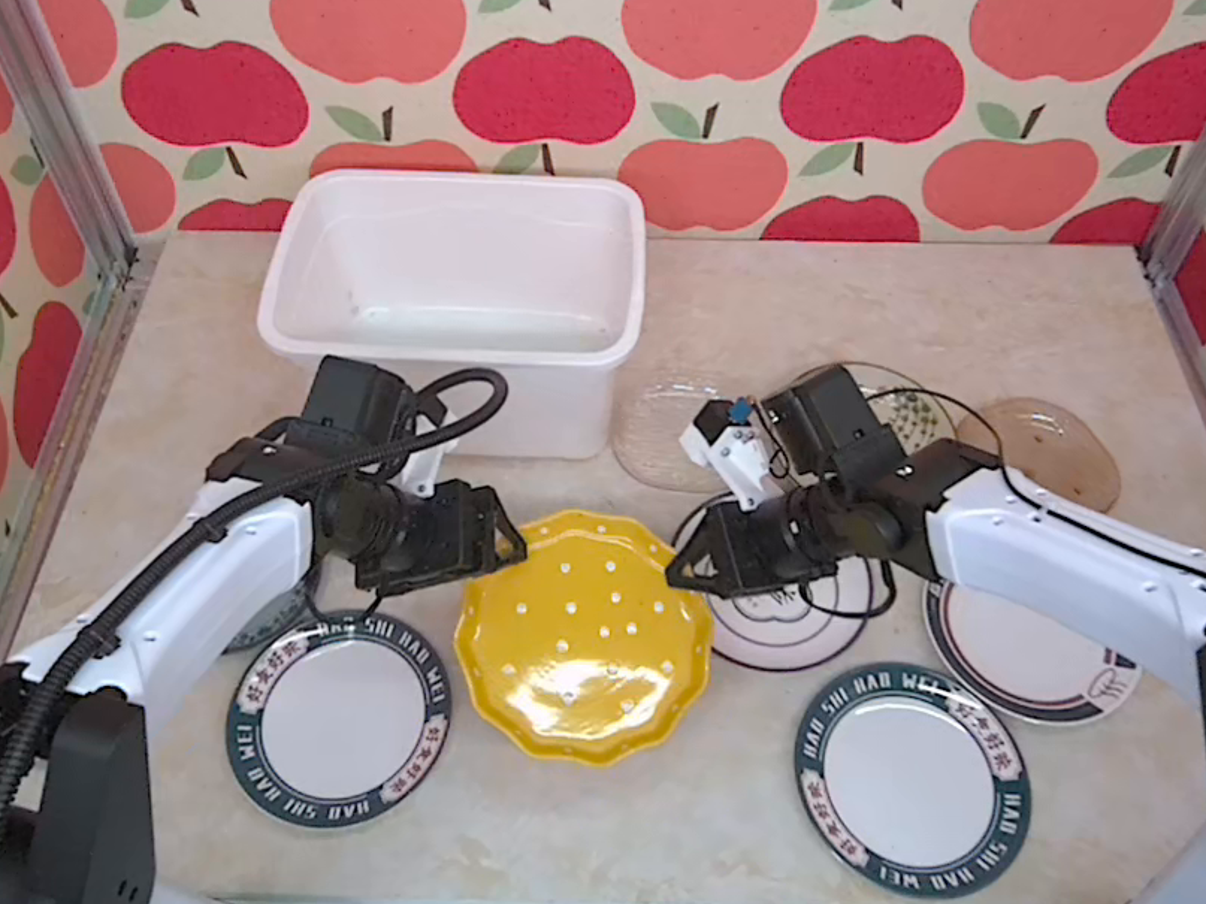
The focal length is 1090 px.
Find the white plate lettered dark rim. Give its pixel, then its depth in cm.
(910, 773), 86.0 cm
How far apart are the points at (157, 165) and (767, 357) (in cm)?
68.8
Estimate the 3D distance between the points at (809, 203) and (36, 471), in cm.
86.6
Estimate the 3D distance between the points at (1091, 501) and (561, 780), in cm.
55.1
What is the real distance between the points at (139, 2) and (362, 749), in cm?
71.3
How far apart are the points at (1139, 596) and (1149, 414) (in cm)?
64.1
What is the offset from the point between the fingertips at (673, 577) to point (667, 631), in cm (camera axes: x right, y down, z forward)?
-0.7, 3.7, -2.4
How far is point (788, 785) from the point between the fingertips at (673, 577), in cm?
18.3
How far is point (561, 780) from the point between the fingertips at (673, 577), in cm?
18.5
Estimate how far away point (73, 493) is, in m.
1.038
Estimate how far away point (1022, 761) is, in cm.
85.6
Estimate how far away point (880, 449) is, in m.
0.722
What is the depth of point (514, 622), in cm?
84.2
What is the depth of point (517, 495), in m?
1.032
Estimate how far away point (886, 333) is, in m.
1.160
